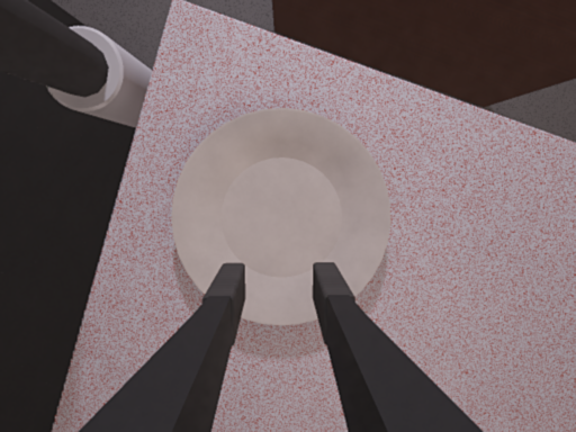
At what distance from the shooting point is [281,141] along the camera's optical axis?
0.412m

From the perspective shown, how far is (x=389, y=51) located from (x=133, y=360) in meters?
1.086

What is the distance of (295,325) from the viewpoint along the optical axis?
45.1 cm

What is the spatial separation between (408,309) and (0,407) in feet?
3.508

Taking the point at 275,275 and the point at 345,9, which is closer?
the point at 275,275

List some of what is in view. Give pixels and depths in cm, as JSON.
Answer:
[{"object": "plate", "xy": [280, 209], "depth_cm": 42.8}]

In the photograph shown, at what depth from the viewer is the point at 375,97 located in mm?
416

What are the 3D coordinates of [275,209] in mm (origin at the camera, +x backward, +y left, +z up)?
(-428, 16, 7)

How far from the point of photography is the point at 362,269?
423 mm

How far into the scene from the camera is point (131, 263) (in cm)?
43.8

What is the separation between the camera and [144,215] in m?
0.431

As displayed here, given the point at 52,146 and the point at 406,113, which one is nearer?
the point at 406,113

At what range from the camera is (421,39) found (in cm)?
97.1

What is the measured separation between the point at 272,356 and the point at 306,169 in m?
0.240

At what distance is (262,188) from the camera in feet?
1.392

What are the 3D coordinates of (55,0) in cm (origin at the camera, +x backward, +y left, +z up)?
(-124.7, 81.2, 75.3)

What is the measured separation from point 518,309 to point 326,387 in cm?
26.3

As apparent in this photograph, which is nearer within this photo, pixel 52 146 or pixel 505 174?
pixel 505 174
